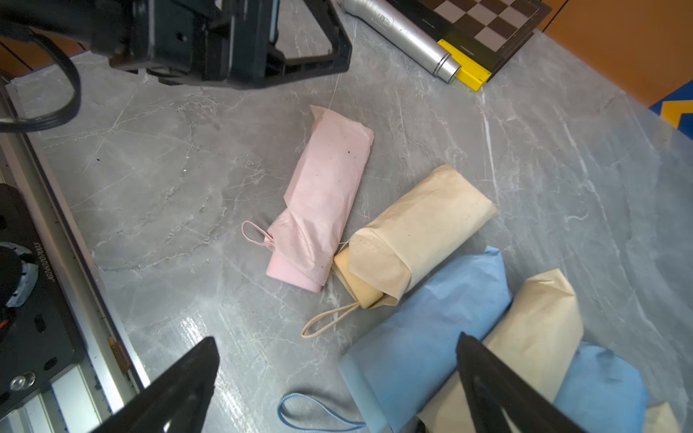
Question: Determine whether point (167,397) or point (595,50) is closer to the camera.
Answer: Point (167,397)

Question: how far away is point (519,165) from the camera in this shot
I need it in metres. Round it.
Answer: 0.32 m

Question: Straight-line distance, point (545,333) to point (519,165), in metres? Round it.
Answer: 0.20 m

Question: Which is more close to camera, point (494,191) or point (406,236)?
Answer: Point (406,236)

Question: distance from camera to point (54,259), in metres? Round it.
Answer: 0.23 m

Question: how far away is point (545,333) from the camera in this shot
I need it in metres. Round it.
Answer: 0.20 m

